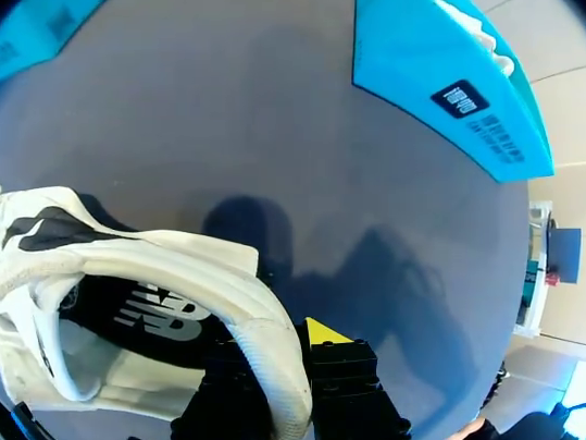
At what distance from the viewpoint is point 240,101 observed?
18.2 centimetres

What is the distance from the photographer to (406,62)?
0.161 metres

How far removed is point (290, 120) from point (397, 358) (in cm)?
28.6

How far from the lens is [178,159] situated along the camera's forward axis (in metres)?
0.166

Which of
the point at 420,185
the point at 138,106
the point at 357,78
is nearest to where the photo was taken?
the point at 138,106

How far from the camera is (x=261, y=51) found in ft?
0.624

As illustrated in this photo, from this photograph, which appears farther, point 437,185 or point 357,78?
point 437,185

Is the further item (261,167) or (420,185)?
(420,185)

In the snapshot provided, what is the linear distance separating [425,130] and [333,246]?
7.98 inches

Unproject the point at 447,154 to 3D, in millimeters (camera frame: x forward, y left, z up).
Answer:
(257, -213, 95)

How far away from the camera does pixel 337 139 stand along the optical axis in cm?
20.6

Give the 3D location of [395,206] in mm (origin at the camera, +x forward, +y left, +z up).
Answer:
(221, -106, 15)

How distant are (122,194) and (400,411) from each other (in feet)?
1.417

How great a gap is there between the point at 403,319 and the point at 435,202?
145mm

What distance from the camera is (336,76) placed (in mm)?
212

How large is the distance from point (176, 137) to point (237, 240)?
10.1 centimetres

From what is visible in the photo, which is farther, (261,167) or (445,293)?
(445,293)

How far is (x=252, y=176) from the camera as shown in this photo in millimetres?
182

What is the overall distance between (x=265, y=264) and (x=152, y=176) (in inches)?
4.65

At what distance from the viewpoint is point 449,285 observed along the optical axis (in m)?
0.247

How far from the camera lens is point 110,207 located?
0.146 m

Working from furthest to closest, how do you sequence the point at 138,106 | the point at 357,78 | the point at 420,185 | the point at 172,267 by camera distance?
the point at 420,185 > the point at 357,78 > the point at 138,106 > the point at 172,267

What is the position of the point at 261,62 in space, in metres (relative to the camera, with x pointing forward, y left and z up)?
(0.189, 0.031, 0.158)
